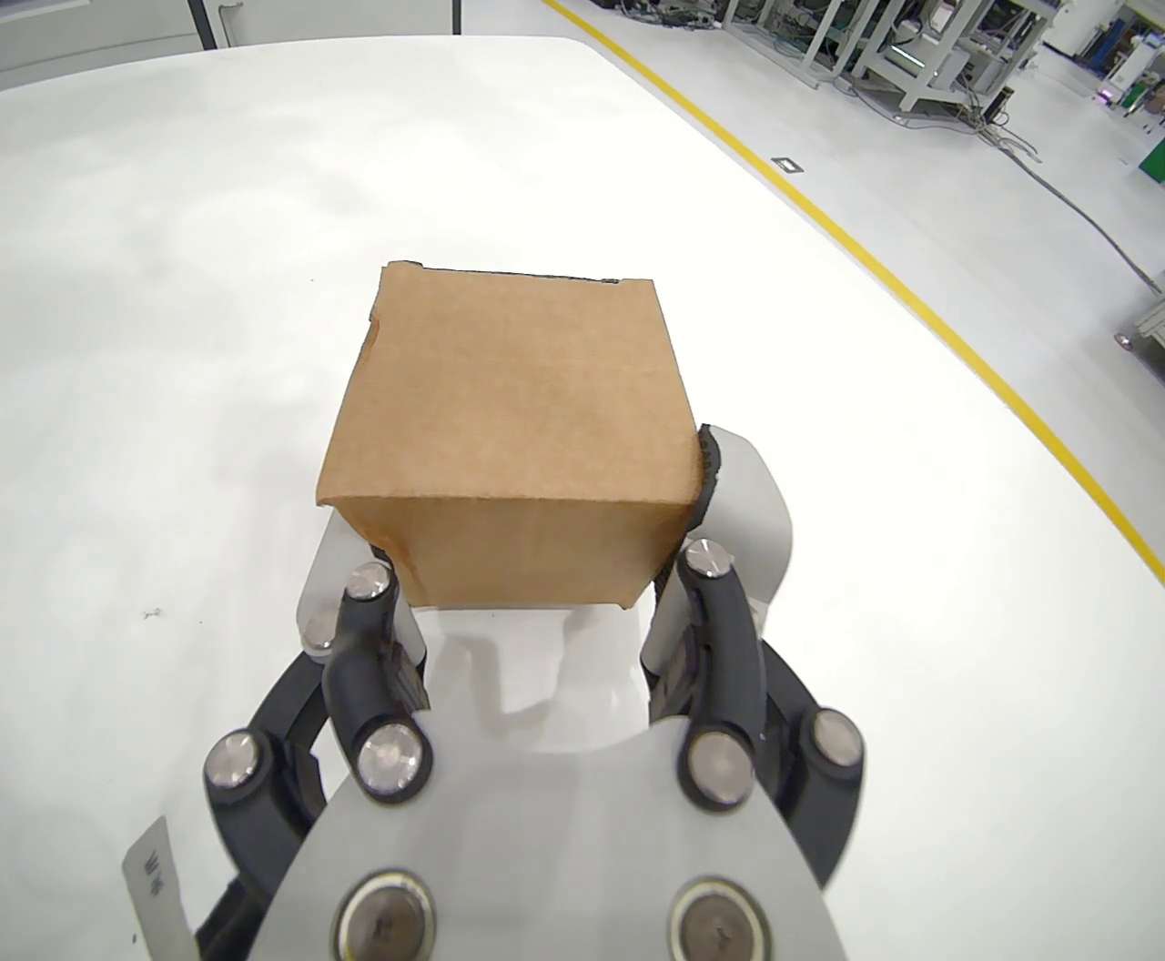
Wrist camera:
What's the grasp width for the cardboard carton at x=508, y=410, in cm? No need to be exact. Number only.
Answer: 8
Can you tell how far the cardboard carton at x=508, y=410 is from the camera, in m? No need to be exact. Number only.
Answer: 0.10
